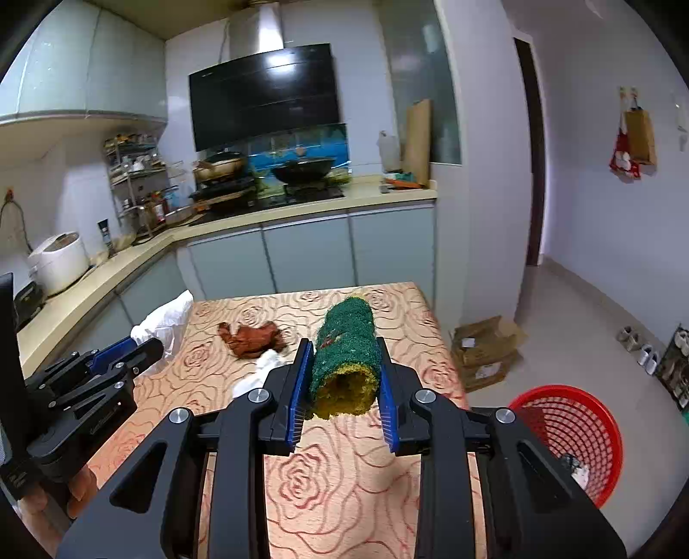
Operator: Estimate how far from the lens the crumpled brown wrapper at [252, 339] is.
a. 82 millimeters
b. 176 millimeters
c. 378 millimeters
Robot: c.
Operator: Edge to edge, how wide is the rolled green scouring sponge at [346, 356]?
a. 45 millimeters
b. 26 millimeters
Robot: b.
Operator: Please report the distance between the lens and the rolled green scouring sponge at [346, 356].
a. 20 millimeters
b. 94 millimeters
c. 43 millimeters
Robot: b.
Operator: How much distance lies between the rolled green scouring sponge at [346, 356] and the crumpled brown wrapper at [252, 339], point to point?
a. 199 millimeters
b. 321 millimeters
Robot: b.
